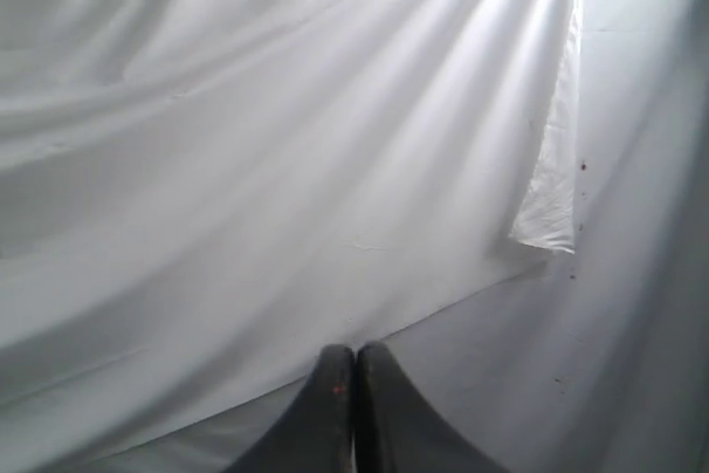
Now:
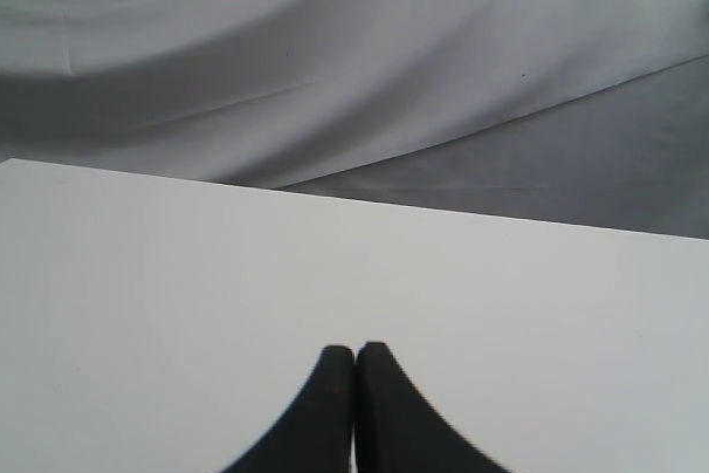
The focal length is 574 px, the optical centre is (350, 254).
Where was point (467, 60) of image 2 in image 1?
[296, 312]
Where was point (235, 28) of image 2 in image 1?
[65, 316]
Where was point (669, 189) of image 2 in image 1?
[487, 388]
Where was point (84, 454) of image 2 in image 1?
out of view
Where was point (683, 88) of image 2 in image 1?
[479, 310]
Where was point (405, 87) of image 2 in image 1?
[243, 341]
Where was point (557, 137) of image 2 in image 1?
hidden
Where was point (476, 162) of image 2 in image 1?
hidden
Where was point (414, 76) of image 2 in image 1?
[250, 331]
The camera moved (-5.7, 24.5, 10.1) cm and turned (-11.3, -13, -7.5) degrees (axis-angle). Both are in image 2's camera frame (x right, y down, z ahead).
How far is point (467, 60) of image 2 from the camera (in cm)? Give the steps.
Same point in image 1: (296, 312)
Lens distortion: small
Without the rotation = (296, 312) rotated by (11.3, 13, 7.5) degrees = (427, 199)
Parallax in y = 199 - 60 = 139 px
Pixels from centre = 199 - 254 = -55 px
Depth = (focal length · move down - pixels from centre · move ahead) / parallax = (574 · 24.5 - (-55) · 10.1) / 139 = (14063 - (-555.5)) / 139 = 14618.5 / 139 = 105.2 cm
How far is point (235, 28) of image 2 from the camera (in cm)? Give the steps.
Same point in image 1: (65, 316)
Lens distortion: small
Without the rotation = (65, 316) rotated by (11.3, 13, 7.5) degrees = (214, 175)
Parallax in y = 175 - 28 = 147 px
Pixels from centre = 175 - 254 = -79 px
Depth = (focal length · move down - pixels from centre · move ahead) / parallax = (574 · 24.5 - (-79) · 10.1) / 147 = (14063 - (-797.9)) / 147 = 14860.9 / 147 = 101.1 cm
